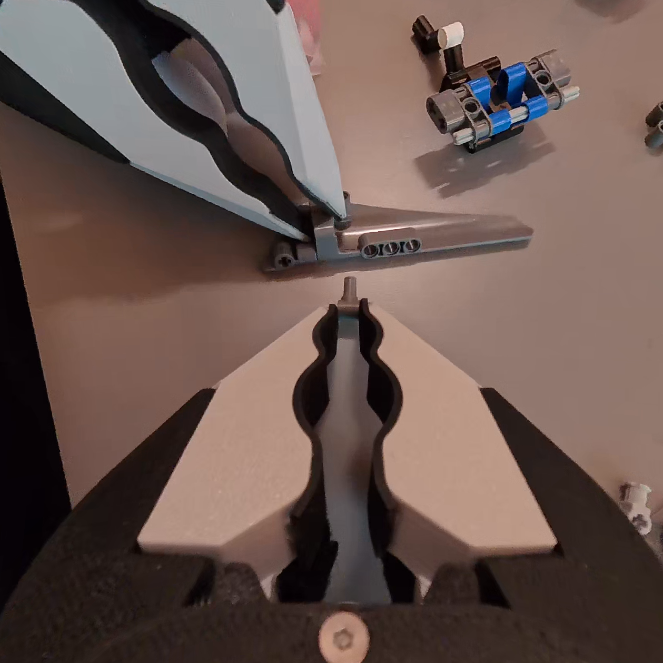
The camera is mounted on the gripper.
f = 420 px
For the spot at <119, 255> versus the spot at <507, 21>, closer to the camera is the spot at <119, 255>.
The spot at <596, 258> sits 166 mm from the camera.
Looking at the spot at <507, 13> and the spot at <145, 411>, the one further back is the spot at <507, 13>.
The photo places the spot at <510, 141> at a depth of 182 mm.
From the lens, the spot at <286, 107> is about 126 mm away.
